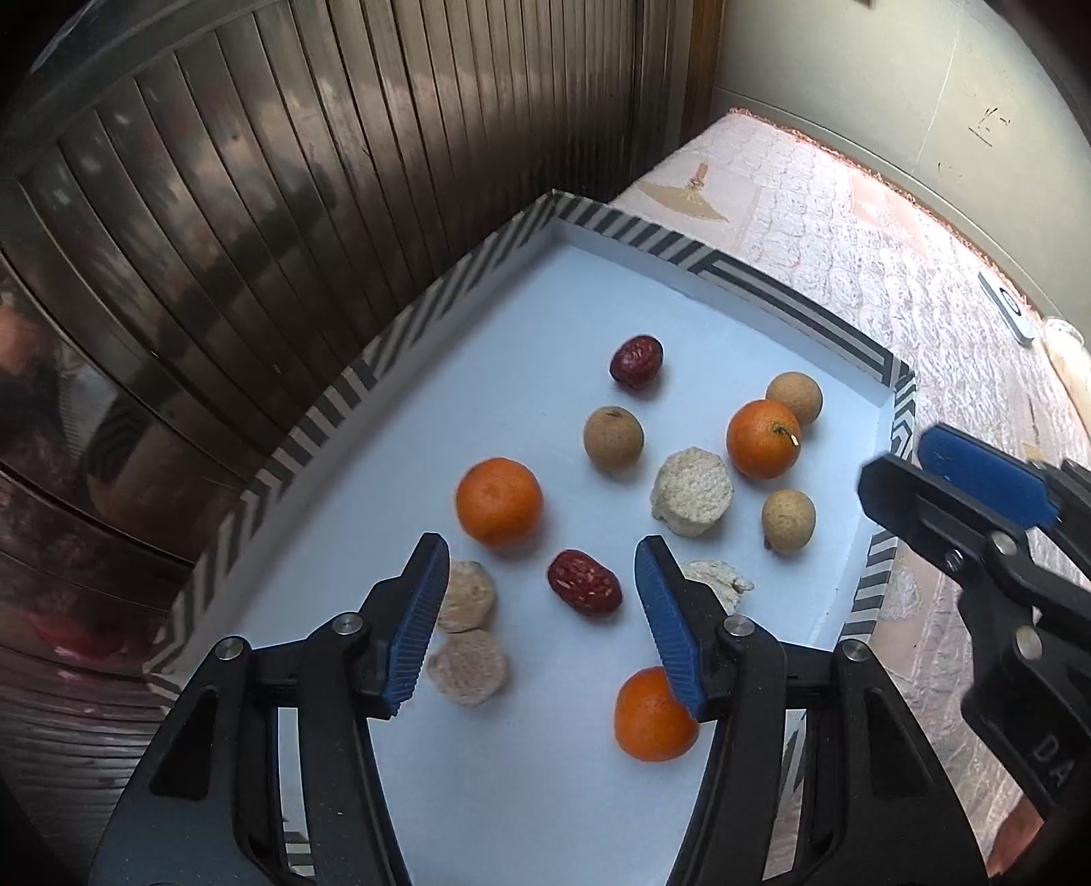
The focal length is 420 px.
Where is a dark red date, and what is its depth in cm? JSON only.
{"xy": [638, 361], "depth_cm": 17.6}
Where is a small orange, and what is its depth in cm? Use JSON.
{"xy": [653, 727], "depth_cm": 10.2}
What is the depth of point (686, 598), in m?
0.087
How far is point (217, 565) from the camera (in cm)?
13.1
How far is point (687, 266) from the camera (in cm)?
20.1
